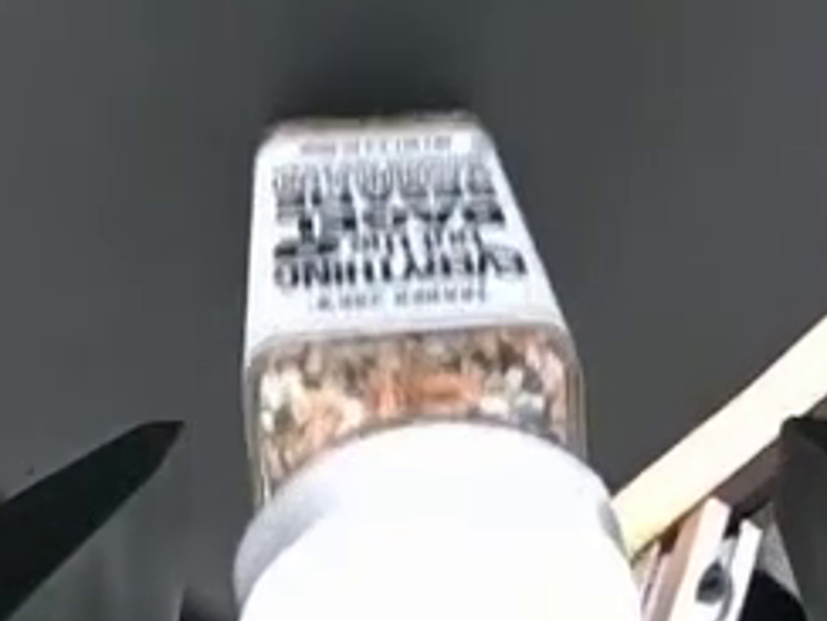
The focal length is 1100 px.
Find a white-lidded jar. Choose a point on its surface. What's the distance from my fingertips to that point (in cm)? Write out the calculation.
Where the fingertips would meet: at (469, 476), depth ≈ 11.0 cm
White-lidded jar: at (438, 592), depth ≈ 11.9 cm
Ahead = object depth - fingertip depth = 11.9 - 11.0 = 0.9 cm
Right of the fingertips ≈ -0.2 cm
Down from the fingertips ≈ 1.4 cm
Total distance = sqrt(ahead^2 + right^2 + down^2) = sqrt(0.9^2 + (-0.2)^2 + 1.4^2) = 1.7 cm
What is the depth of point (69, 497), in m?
0.084
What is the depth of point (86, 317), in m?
0.221
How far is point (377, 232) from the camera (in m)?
0.157
